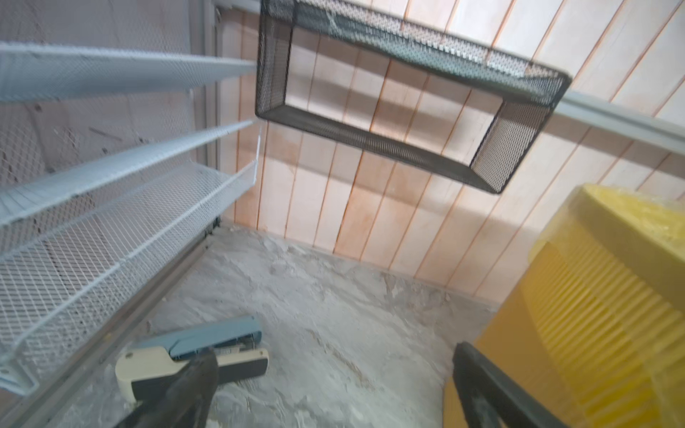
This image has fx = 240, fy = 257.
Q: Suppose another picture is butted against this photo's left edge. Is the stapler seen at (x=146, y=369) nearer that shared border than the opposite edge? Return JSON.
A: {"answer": "yes"}
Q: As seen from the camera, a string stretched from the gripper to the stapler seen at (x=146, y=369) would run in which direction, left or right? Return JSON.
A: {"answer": "left"}
